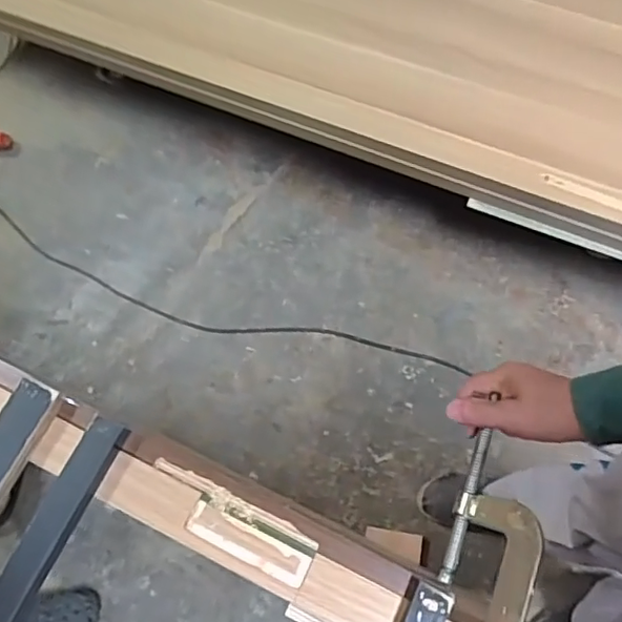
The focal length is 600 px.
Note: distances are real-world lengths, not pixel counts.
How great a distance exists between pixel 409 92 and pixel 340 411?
0.67 m

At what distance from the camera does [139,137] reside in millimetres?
1548

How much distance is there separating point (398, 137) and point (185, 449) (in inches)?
29.55

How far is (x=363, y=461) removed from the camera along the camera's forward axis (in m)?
1.25

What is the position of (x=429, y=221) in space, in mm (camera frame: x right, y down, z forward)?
(283, -215, 1416)

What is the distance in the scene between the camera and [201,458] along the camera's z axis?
1233mm

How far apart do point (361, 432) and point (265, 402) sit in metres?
0.22

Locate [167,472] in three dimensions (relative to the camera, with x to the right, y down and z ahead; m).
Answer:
(-0.114, 0.129, 0.488)

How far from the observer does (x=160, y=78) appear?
4.229 ft

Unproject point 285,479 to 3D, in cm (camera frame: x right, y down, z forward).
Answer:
(-5.2, 34.5, 123.9)

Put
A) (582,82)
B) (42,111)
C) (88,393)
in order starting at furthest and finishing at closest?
(42,111) → (88,393) → (582,82)

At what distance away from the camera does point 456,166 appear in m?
1.13

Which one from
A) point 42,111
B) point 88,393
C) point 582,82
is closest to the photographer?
point 582,82

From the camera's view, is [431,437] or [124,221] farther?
[124,221]

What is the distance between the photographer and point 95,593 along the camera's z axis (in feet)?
3.94

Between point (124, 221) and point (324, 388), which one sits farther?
point (124, 221)

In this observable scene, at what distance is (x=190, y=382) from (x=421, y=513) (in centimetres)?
56.1

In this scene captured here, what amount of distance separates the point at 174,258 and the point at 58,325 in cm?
29.9

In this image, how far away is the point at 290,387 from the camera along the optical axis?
130.9 centimetres

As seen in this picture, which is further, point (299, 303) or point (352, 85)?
point (299, 303)

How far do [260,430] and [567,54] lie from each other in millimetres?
1005

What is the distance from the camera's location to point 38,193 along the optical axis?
5.021 feet

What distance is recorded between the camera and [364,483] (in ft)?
4.04
